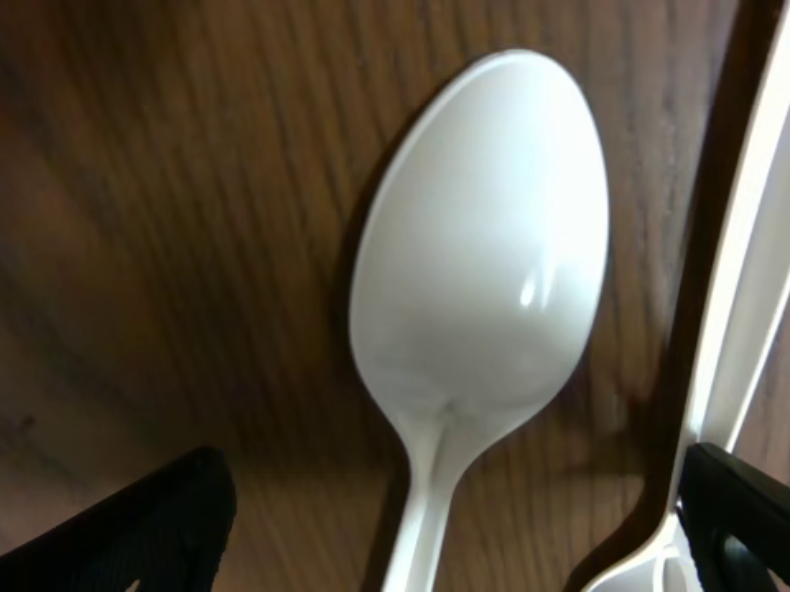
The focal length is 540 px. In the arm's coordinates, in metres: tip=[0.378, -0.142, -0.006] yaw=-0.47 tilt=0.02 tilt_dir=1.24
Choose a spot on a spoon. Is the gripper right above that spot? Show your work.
Spoon: at (478, 278)
Spot straight below the gripper: (445, 472)
Error right in the picture ≈ 0.005 m
Error up in the picture ≈ 0.038 m
Picture right, in the arm's axes = (cos(yaw), sin(yaw)) = (cos(-0.47), sin(-0.47)) = (0.892, -0.453)
Picture up, in the arm's axes = (-sin(yaw), cos(yaw)) = (0.453, 0.892)
Move = error right · picture right + error up · picture up = 0.005 · (0.892, -0.453) + 0.038 · (0.453, 0.892) = (0.022, 0.032) m
Goal = tip + move = (0.378, -0.142) + (0.022, 0.032) = (0.400, -0.110) m
Length of the move = √(0.022² + 0.032²) = 0.039 m
Lined up (within 0.02 m)? 0.039 ≥ 0.02, so no
